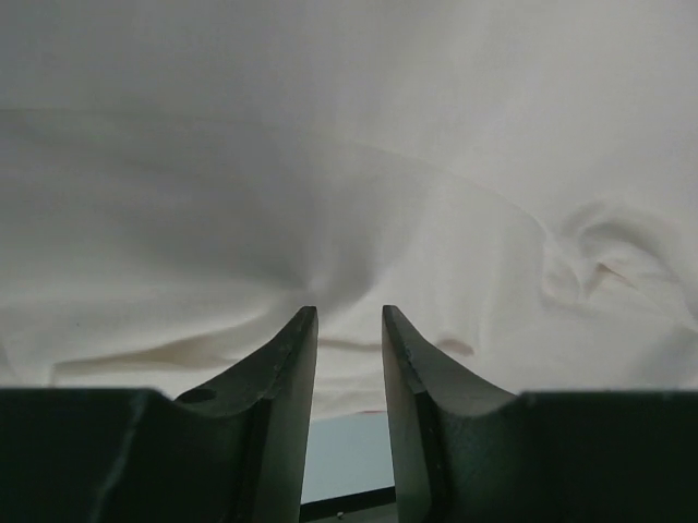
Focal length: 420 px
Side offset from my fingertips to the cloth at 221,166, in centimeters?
Around 3.2 centimeters to the left.
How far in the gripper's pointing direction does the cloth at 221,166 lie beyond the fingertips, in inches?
0.3 inches ahead.
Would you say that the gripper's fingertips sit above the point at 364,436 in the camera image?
Yes.
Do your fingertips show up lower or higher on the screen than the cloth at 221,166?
The fingertips are lower in the camera image.
